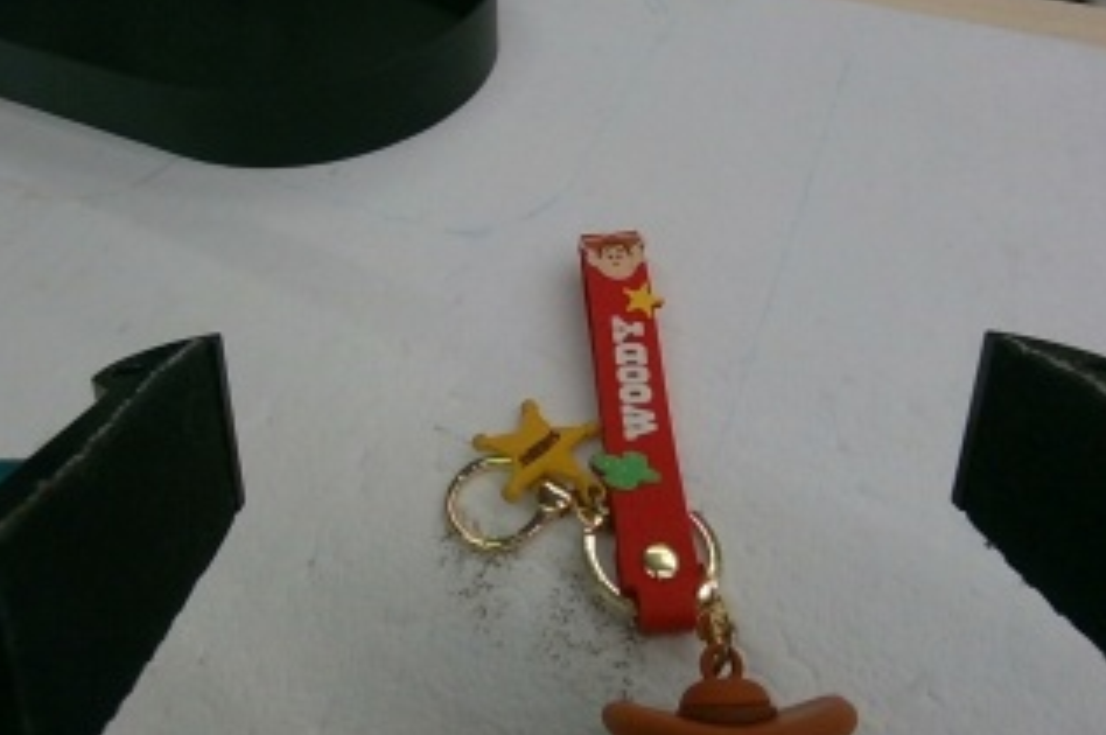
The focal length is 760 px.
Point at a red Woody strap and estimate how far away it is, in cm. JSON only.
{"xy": [659, 572], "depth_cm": 15.5}
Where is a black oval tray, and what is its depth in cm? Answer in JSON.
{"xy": [271, 40], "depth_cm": 31.1}
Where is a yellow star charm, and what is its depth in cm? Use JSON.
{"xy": [537, 446], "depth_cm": 17.6}
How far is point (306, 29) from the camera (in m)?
0.315
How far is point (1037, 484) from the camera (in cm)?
8.1
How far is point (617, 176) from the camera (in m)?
0.250
